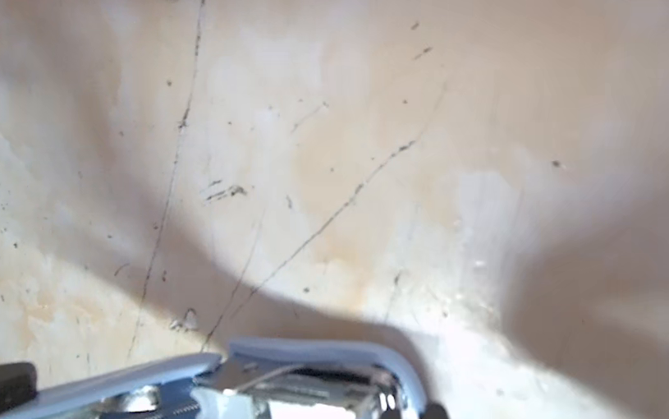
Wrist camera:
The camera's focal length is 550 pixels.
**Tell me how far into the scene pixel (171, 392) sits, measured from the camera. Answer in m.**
0.153 meters.

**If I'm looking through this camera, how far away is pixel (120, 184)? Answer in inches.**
7.4 inches.

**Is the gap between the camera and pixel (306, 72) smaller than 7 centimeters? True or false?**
False.

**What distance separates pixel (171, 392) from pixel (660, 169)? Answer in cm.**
12.5 centimeters.

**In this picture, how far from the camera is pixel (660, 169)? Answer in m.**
0.085 meters.

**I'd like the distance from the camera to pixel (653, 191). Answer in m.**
0.086 meters.

